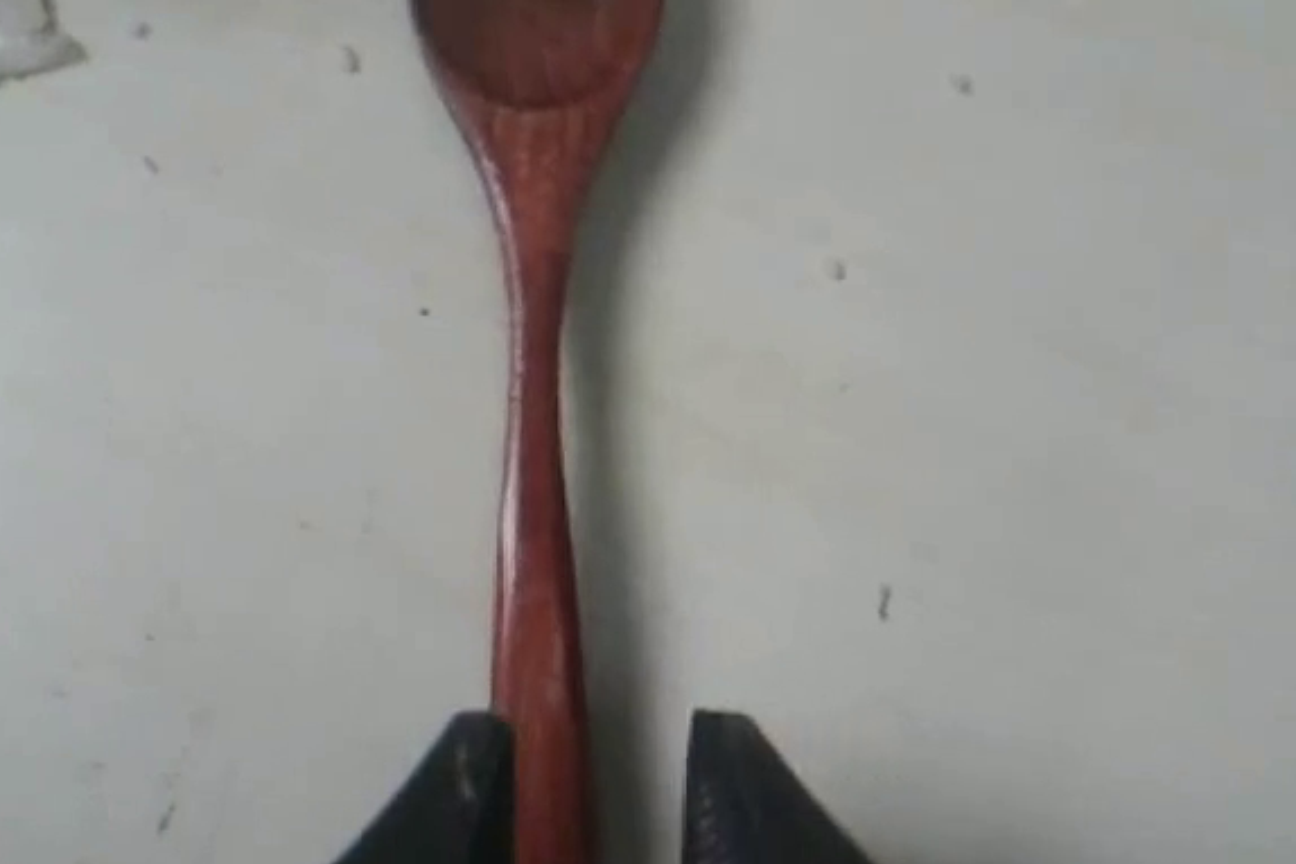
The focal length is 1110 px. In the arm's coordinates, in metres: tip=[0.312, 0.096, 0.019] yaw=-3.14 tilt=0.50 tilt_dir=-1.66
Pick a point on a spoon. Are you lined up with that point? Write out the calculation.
Spoon: at (536, 77)
Spot straight below the gripper: (590, 761)
Error right in the image ≈ -0.011 m
Error up in the image ≈ 0.099 m
Image right, in the arm's axes = (cos(yaw), sin(yaw)) = (cos(-3.14), sin(-3.14)) = (-1.000, -0.002)
Image up, in the arm's axes = (-sin(yaw), cos(yaw)) = (0.002, -1.000)
Move = error right × image right + error up × image up = -0.011 × (-1.000, -0.002) + 0.099 × (0.002, -1.000) = (0.011, -0.099) m
Target = tip + move = (0.312, 0.096) + (0.011, -0.099) = (0.323, -0.003) m
Length of the move = √(0.011² + (-0.099)²) = 0.100 m
Lined up (within 0.02 m)? 0.100 ≥ 0.02, so no
